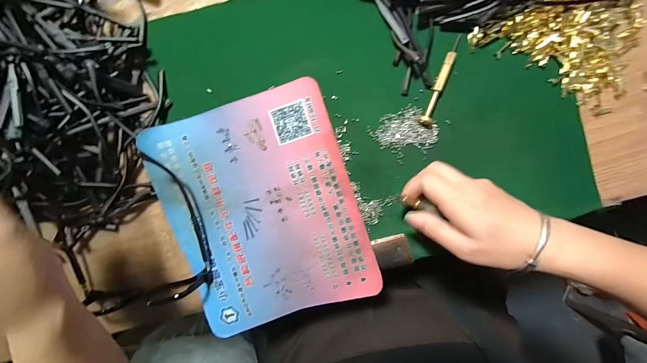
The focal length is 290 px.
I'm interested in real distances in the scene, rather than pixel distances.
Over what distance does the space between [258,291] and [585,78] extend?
1.310 feet

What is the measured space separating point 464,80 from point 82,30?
392 millimetres

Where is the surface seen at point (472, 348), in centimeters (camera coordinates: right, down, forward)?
(18.3, 20.5, 35.4)

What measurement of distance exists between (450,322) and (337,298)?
168mm

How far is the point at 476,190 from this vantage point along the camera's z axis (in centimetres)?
23.1

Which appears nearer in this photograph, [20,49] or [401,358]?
[20,49]

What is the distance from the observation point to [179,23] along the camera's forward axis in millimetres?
305

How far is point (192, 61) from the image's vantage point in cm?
30.1

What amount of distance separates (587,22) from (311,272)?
0.369m

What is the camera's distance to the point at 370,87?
0.300 metres

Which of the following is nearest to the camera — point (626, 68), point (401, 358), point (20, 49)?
point (20, 49)

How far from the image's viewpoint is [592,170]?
0.971 ft

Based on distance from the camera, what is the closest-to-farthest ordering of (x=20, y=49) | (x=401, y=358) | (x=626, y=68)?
1. (x=20, y=49)
2. (x=626, y=68)
3. (x=401, y=358)

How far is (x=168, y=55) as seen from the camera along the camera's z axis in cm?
30.4

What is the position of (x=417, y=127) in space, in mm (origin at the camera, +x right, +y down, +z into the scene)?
(97, -56, 298)

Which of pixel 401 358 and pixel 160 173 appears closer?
pixel 160 173

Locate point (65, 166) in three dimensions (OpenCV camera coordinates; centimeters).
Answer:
(-25.9, -1.5, 29.0)

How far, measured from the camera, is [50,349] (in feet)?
0.614

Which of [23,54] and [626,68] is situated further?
[626,68]

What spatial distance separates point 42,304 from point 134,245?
0.490 feet

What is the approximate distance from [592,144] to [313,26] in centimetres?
31.0

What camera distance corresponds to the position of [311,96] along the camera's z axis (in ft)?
0.972

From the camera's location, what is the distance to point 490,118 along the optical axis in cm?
29.9
